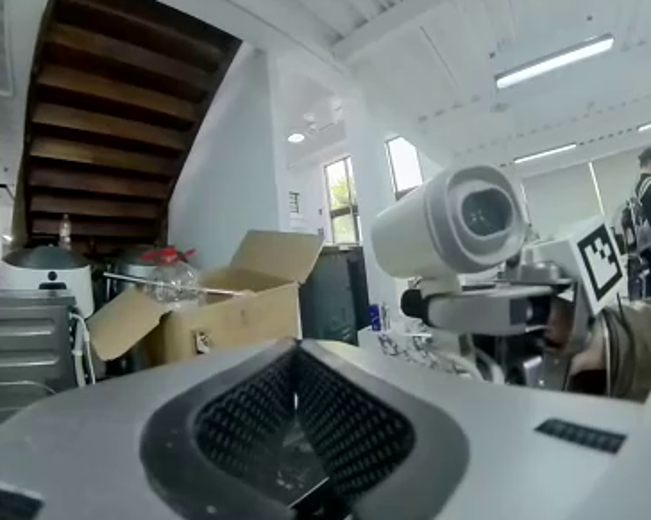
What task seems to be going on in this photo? No clear task can be made out, as the gripper doesn't appear to be holding or handling anything.
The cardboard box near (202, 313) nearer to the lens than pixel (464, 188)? No
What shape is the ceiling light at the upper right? A long, straight strip
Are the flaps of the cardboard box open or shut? The flaps of the cardboard box are open.
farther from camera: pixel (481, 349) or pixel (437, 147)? It's pixel (437, 147).
